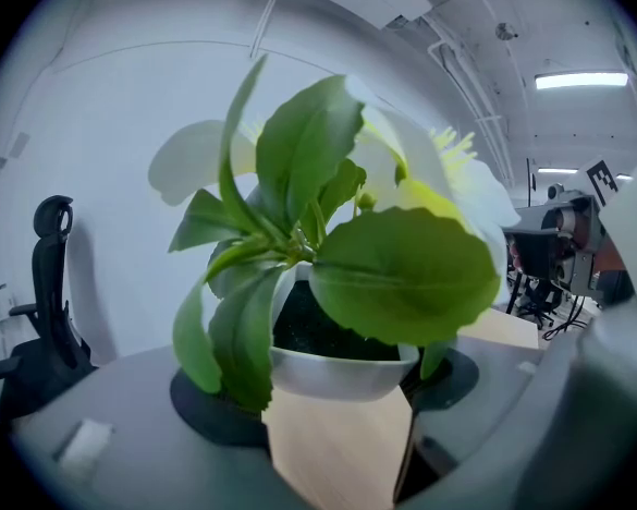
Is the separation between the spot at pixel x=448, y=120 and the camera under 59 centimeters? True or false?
False
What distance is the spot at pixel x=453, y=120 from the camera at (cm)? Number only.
144.5
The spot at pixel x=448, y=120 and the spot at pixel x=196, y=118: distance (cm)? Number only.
265.2
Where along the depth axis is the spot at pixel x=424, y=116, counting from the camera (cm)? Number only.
118.0
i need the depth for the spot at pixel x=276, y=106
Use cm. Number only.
67.6
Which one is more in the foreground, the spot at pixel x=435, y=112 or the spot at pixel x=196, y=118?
spot at pixel x=196, y=118
